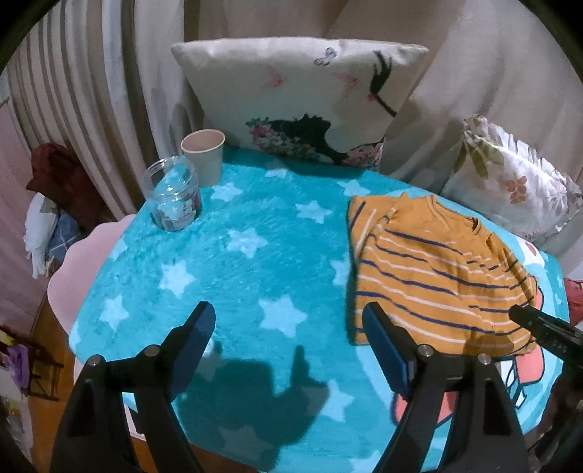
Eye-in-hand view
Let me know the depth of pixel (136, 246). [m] 0.290
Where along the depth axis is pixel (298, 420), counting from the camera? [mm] 186
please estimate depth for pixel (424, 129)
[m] 0.339
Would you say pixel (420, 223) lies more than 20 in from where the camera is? no
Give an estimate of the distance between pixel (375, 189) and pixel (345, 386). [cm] 33.2
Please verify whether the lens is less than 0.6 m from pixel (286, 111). yes
